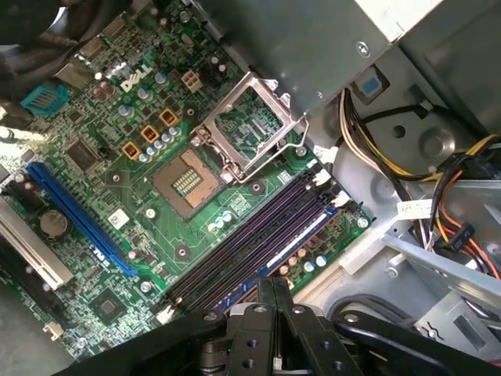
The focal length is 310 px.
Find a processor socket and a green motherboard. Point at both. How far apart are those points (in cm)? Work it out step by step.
Processor socket: at (188, 178), depth ≈ 23.2 cm
Green motherboard: at (118, 149), depth ≈ 23.1 cm
Difference across the image ≈ 5.7 cm
Depth difference = 23.2 − 23.1 = 0.1 cm
Straight-line distance = √(difference across the image² + depth difference²) = √(5.7² + 0.1²) = 5.7 cm
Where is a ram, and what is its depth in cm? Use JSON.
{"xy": [297, 238], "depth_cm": 21.2}
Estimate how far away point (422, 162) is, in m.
0.244
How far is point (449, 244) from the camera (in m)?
0.210
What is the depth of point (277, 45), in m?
0.164
